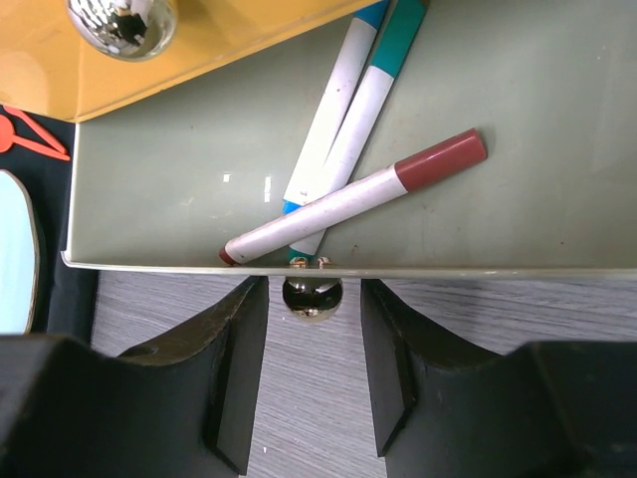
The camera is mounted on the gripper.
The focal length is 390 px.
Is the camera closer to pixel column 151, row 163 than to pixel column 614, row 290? no
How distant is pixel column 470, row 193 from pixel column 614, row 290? about 0.063 metres
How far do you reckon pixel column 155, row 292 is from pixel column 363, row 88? about 0.212 metres
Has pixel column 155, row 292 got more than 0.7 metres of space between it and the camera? no
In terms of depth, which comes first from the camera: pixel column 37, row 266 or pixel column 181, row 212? pixel column 181, row 212
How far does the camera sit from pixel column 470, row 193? about 0.155 metres
